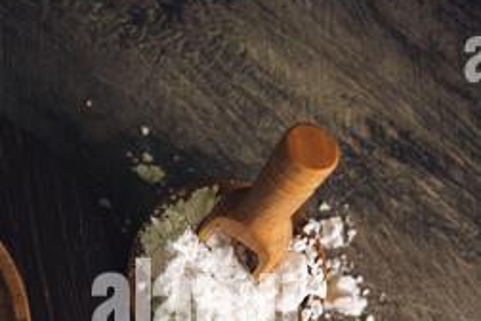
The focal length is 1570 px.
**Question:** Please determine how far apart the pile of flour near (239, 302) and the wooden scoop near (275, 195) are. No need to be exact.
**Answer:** 6 centimeters

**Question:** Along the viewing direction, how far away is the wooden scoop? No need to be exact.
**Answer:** 57 centimeters

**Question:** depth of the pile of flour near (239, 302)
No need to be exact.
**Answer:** 62 centimeters

